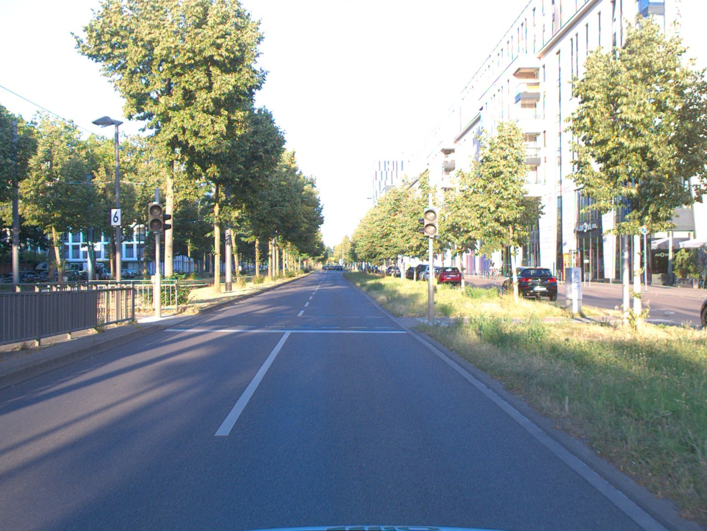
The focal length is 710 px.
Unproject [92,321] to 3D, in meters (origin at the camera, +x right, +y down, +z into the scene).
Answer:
(-5.20, 1.06, 14.17)

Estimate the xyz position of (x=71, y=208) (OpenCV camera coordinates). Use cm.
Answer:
(-1731, -332, 4353)

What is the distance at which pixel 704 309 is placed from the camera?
15.8 metres

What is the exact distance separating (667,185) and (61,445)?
39.4 ft

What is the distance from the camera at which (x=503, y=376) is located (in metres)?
9.57

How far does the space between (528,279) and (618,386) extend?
23.1m

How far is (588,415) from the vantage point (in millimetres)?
6986

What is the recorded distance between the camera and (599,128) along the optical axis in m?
14.4

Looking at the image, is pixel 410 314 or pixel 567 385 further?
pixel 410 314

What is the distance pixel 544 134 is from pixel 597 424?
6093cm

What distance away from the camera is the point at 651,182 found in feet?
44.4

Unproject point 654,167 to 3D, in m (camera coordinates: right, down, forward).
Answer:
(6.07, -1.88, 14.47)

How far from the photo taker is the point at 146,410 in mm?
7625

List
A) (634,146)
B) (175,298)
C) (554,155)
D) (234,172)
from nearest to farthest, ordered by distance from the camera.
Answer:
1. (634,146)
2. (175,298)
3. (234,172)
4. (554,155)

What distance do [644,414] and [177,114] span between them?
61.2 feet

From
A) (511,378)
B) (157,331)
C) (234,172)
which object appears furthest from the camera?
(234,172)

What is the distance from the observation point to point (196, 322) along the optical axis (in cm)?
1951

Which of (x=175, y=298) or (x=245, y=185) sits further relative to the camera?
(x=245, y=185)

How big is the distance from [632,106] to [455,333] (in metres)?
5.71

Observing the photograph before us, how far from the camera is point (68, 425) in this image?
6.81 metres

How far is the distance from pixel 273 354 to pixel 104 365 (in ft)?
9.36

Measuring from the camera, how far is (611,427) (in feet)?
20.9

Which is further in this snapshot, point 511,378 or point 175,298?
point 175,298
